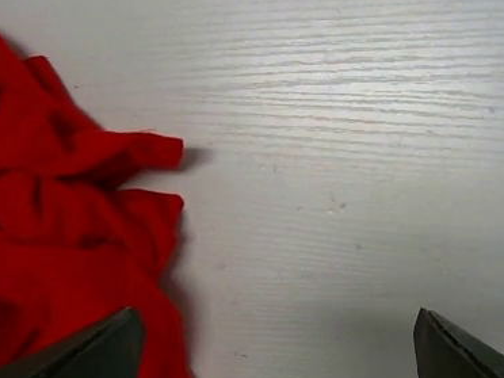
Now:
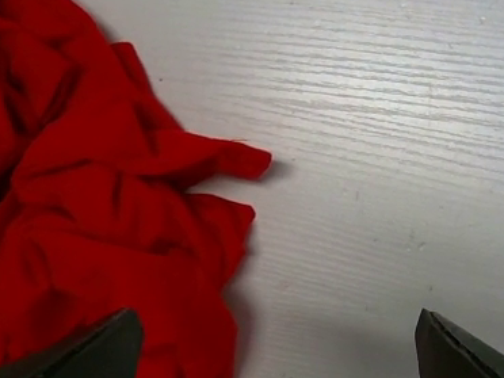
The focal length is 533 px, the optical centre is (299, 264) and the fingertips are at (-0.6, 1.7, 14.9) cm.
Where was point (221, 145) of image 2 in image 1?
[130, 137]
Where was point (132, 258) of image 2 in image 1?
[60, 256]
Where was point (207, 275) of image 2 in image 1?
[140, 265]
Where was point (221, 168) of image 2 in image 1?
[138, 161]
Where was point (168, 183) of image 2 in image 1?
[92, 183]
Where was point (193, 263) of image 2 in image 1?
[123, 255]
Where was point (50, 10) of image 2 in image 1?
out of view
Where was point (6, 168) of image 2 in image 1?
out of view
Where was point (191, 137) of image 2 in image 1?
[102, 134]
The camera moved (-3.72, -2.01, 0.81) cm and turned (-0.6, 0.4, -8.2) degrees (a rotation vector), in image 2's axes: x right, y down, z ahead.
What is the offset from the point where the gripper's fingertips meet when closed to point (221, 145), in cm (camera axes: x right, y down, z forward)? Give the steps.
Same point in image 1: (130, 137)
Lens distortion: small
With the camera's turn undone = (130, 137) rotated by (0.6, -0.4, 8.2) degrees = (146, 108)
Parallax in x = 146 - 221 = -75 px
Pixels from centre = 146 - 299 = -153 px
Depth = (focal length × move right - pixels from centre × move ahead) / parallax = (533 × (-3.72) - (-153) × 0.81) / (-75) = (-1982.76 - (-123.93)) / (-75) = -1858.83 / (-75) = 24.8 cm
Right of the camera = (x - centre x) × depth / focal length = (221 - 299) × 24.8 / 533 = -3.6 cm
Down from the camera = (y - centre y) × depth / focal length = (145 - 264) × 24.8 / 533 = -5.5 cm
Offset = (right, down, depth) - fingertips = (-3.6, -5.5, 24.8) - (-0.6, 1.7, 14.9) = (-3.0, -7.2, 9.9) cm
If I closed now, would that point be between the fingertips? no
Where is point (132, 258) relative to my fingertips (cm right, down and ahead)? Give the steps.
Same point in image 1: (60, 256)
Lens distortion: small
With the camera's turn undone = (60, 256) rotated by (0.6, -0.4, 8.2) degrees = (59, 216)
Parallax in x = 59 - 132 = -73 px
Pixels from centre = 59 - 299 = -240 px
Depth = (focal length × move right - pixels from centre × move ahead) / parallax = (533 × (-3.72) - (-240) × 0.81) / (-73) = (-1982.76 - (-194.4)) / (-73) = -1788.36 / (-73) = 24.5 cm
Right of the camera = (x - centre x) × depth / focal length = (132 - 299) × 24.5 / 533 = -7.7 cm
Down from the camera = (y - centre y) × depth / focal length = (258 - 264) × 24.5 / 533 = -0.3 cm
Offset = (right, down, depth) - fingertips = (-7.7, -0.3, 24.5) - (-0.6, 1.7, 14.9) = (-7.1, -2.0, 9.6) cm
If I closed now, would that point be between the fingertips? no
